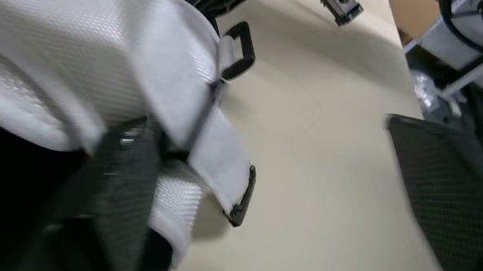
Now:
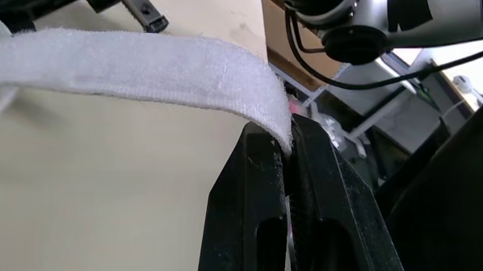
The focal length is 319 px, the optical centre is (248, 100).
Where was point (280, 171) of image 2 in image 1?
on the gripper
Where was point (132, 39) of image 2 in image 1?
moved
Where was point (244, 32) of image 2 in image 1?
out of view
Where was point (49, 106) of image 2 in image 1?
[243, 99]
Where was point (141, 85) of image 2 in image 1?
moved
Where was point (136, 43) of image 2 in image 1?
moved
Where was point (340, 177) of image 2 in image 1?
on the gripper
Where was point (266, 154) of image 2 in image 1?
on the gripper
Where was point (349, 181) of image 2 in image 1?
on the gripper
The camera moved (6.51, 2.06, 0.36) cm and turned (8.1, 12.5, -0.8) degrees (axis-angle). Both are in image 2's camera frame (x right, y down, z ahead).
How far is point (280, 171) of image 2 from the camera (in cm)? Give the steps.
In image 1: it moves with the camera, so can't triangulate
Estimated depth: about 6.7 cm
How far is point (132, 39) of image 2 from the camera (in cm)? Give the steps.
In image 1: it moved, so can't triangulate
Estimated depth: about 7.4 cm
